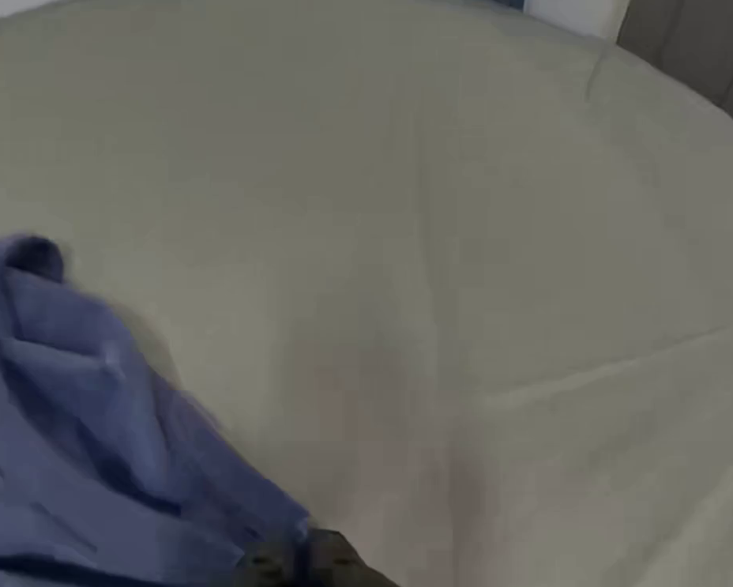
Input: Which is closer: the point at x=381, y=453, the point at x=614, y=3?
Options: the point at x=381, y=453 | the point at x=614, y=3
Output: the point at x=381, y=453
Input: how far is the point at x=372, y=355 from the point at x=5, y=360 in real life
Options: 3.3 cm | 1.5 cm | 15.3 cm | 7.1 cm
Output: 15.3 cm
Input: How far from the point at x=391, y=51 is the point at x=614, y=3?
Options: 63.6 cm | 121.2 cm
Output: 63.6 cm
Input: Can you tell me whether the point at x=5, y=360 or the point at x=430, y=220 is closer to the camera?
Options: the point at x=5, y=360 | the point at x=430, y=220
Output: the point at x=5, y=360
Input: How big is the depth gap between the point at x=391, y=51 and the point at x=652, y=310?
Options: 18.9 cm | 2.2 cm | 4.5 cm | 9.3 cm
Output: 18.9 cm
